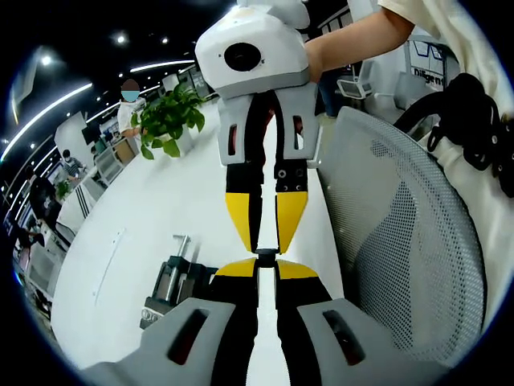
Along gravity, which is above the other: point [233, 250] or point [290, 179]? point [290, 179]
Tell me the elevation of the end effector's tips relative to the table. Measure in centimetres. 12.7
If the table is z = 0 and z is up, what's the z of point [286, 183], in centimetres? 16.9
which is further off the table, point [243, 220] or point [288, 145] point [288, 145]
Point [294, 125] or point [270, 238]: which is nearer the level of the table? point [270, 238]
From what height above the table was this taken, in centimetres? 24.4
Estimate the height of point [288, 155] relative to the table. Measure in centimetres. 18.3
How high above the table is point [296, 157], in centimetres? 18.2
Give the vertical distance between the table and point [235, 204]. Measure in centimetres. 16.0
